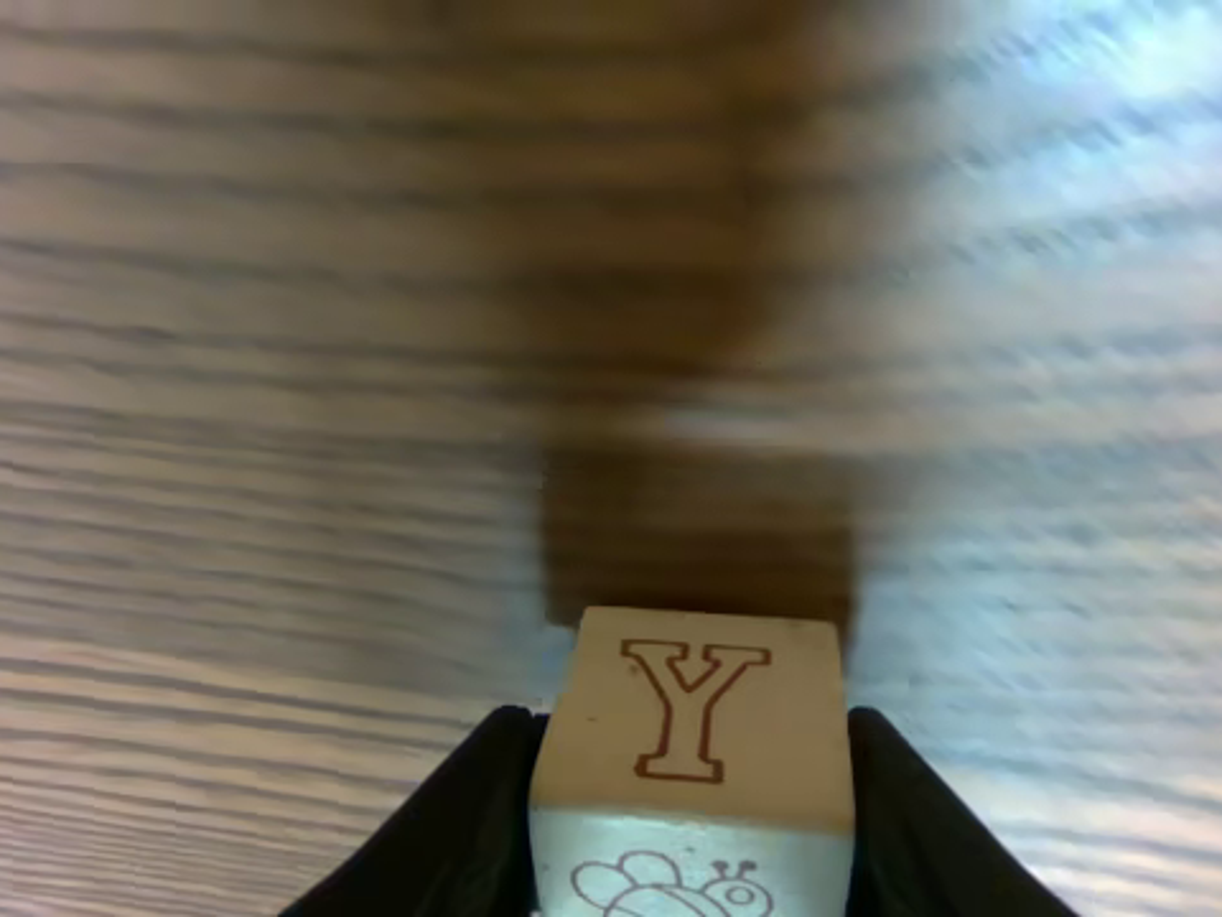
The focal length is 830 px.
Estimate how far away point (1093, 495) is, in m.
0.088
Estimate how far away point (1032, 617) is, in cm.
9.6
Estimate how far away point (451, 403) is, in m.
0.094
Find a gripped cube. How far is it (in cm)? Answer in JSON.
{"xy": [691, 790], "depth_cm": 7.6}
